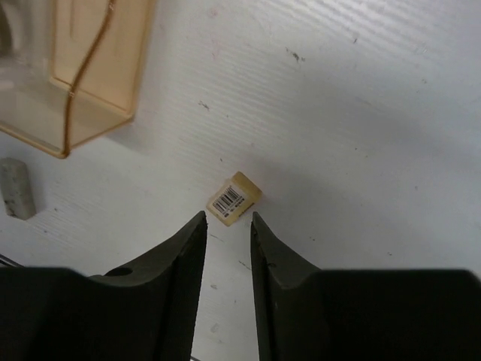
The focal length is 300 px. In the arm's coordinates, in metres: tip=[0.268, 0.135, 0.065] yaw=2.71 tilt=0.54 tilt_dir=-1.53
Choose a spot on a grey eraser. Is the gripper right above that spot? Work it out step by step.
Grey eraser: pixel (16, 188)
Spot straight below the gripper: (250, 182)
Offset right in the picture ~ -0.205 m
Offset up in the picture ~ -0.029 m
Picture right, in the arm's axes = (cos(yaw), sin(yaw)) = (cos(2.71), sin(2.71)) = (-0.908, 0.418)
Picture up, in the arm's axes = (-sin(yaw), cos(yaw)) = (-0.418, -0.908)
Move = offset right * picture right + offset up * picture up = -0.205 * (-0.908, 0.418) + (-0.029) * (-0.418, -0.908) = (0.198, -0.059) m
Target = tip + move = (0.268, 0.135) + (0.198, -0.059) = (0.466, 0.076) m
Length of the move = sqrt(0.198**2 + (-0.059)**2) = 0.207 m
Lined up (within 0.02 m)? 0.207 >= 0.02, so no
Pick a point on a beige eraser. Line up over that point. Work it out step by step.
Beige eraser: pixel (239, 193)
Spot straight below the gripper: (250, 182)
Offset right in the picture ~ -0.006 m
Offset up in the picture ~ -0.006 m
Picture right, in the arm's axes = (cos(yaw), sin(yaw)) = (cos(2.71), sin(2.71)) = (-0.908, 0.418)
Picture up, in the arm's axes = (-sin(yaw), cos(yaw)) = (-0.418, -0.908)
Move = offset right * picture right + offset up * picture up = -0.006 * (-0.908, 0.418) + (-0.006) * (-0.418, -0.908) = (0.008, 0.003) m
Target = tip + move = (0.268, 0.135) + (0.008, 0.003) = (0.276, 0.138) m
Length of the move = sqrt(0.008**2 + 0.003**2) = 0.009 m
Lined up already (within 0.02 m)? 0.009 < 0.02, so yes
